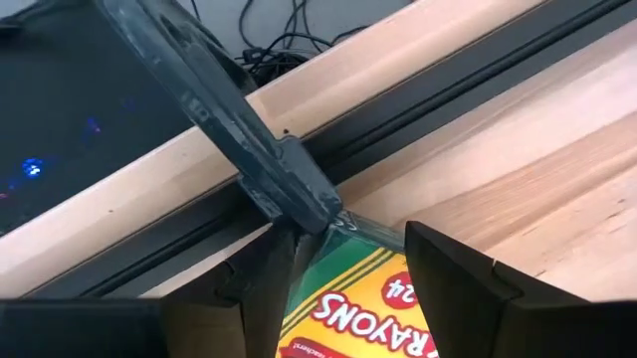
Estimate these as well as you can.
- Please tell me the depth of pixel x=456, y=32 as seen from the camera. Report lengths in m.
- About 0.115 meters
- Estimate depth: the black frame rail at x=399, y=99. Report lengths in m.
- About 0.111 meters
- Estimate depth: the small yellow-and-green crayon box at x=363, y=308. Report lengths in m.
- About 0.126 meters
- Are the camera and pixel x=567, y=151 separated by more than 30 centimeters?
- No
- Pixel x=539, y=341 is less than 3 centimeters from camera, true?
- No
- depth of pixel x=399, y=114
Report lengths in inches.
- About 4.4 inches
